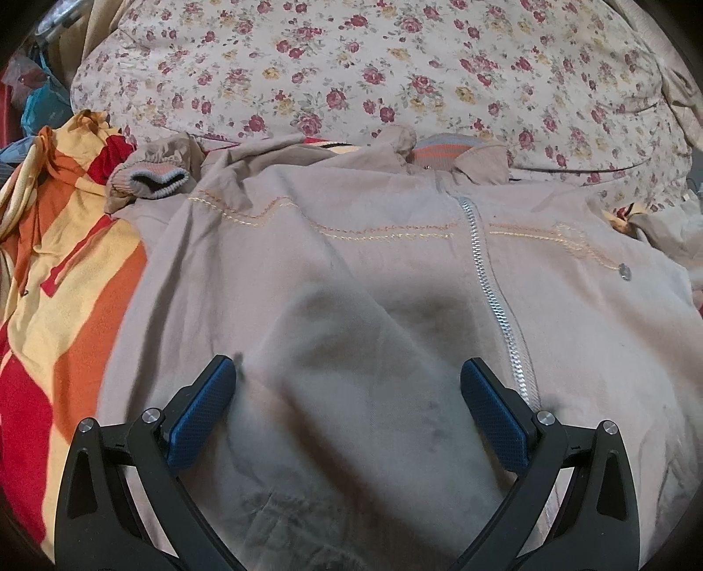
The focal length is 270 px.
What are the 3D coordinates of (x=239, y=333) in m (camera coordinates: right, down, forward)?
(-0.047, 0.019, 0.109)

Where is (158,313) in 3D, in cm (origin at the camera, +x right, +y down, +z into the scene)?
(-8.5, 1.1, 10.0)

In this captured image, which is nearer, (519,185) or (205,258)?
(205,258)

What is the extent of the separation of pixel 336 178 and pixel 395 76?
0.221 meters

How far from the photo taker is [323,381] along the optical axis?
0.091m

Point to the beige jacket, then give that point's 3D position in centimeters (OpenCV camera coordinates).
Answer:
[395,286], at (2.4, -0.1, 13.4)

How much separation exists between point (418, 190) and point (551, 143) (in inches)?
11.38

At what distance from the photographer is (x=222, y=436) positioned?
3.32 inches

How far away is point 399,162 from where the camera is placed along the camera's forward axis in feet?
0.733

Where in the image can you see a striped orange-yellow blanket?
[57, 281]

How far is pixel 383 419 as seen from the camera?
0.284ft

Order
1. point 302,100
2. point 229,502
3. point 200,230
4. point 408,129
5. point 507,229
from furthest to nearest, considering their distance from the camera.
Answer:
point 302,100, point 408,129, point 507,229, point 200,230, point 229,502

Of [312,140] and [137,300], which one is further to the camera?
[312,140]

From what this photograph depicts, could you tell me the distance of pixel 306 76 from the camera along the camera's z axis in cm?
27.6

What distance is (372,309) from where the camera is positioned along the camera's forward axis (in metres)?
0.109

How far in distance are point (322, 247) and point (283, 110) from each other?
28.4cm

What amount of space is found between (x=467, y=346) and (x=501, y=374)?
0.84 inches

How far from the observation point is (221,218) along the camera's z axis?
0.135m

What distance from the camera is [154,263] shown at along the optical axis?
4.39 inches
